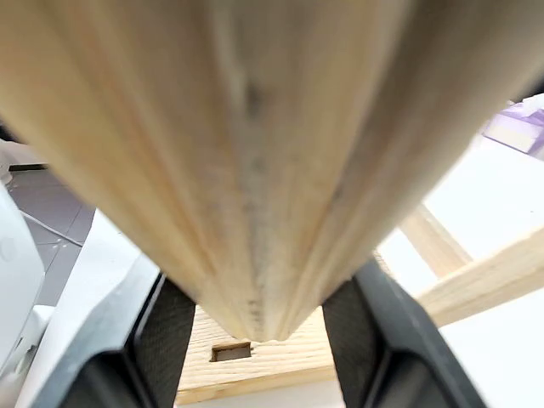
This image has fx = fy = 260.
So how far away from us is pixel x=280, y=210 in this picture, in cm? 4.8 centimetres
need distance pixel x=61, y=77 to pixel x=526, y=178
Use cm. 66.1 centimetres
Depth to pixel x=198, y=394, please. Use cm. 21.1 centimetres
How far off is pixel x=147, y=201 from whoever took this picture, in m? 0.047 metres
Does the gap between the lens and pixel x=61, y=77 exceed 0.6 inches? yes
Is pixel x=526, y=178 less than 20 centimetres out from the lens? no
